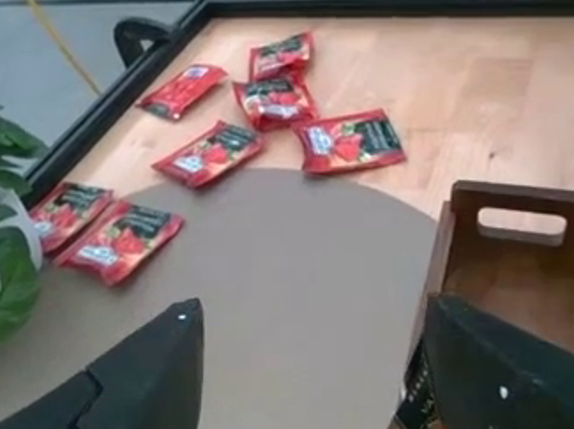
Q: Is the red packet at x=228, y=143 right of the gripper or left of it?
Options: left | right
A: left
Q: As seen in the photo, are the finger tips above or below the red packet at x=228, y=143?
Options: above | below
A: below
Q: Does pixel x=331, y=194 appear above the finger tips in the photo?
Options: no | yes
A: yes
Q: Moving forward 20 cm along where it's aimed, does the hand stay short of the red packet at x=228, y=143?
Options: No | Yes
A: Yes
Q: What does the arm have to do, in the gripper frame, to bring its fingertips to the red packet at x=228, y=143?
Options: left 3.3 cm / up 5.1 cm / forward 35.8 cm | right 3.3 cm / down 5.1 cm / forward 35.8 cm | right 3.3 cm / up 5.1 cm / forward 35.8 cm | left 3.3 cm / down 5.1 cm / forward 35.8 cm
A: left 3.3 cm / down 5.1 cm / forward 35.8 cm
